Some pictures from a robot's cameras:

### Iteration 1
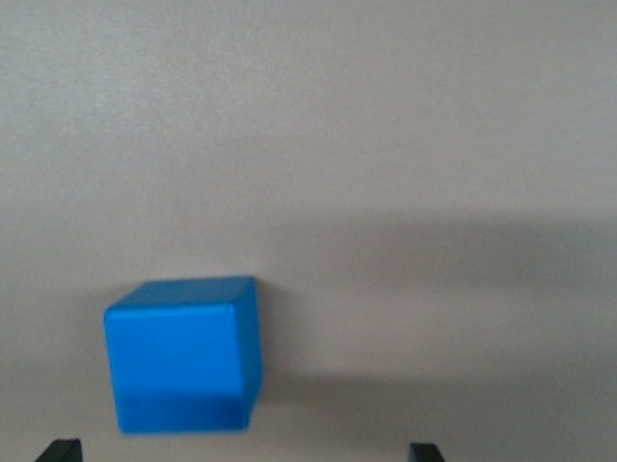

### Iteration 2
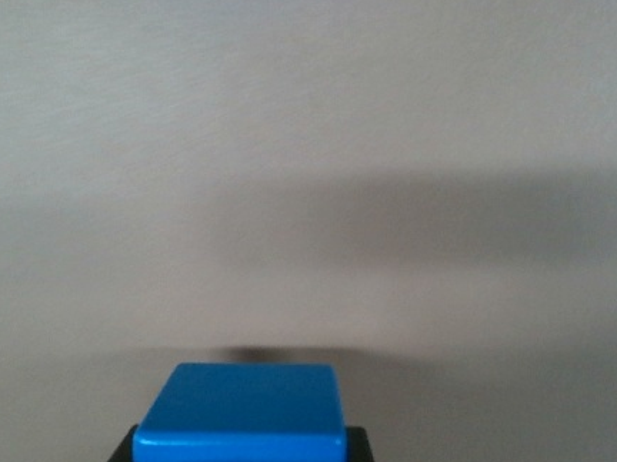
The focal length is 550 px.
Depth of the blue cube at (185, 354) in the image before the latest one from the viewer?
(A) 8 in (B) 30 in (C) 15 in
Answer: A
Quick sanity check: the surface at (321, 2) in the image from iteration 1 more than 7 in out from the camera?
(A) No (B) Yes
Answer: B
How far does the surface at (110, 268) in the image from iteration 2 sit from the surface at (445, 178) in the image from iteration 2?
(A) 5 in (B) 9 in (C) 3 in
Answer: A
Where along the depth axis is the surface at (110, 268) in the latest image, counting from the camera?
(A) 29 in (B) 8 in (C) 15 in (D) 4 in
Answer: B
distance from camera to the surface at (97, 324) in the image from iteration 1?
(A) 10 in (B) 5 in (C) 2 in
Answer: A
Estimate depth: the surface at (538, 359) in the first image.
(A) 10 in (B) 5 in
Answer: A
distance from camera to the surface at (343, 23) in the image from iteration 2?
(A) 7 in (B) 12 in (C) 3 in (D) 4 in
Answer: A
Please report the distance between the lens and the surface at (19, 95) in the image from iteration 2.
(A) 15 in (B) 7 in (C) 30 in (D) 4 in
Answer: B
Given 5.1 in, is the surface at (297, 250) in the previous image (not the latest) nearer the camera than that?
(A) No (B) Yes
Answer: A
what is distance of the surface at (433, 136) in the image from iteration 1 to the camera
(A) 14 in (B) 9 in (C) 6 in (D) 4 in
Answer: B
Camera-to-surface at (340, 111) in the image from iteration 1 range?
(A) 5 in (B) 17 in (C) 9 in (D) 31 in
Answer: C
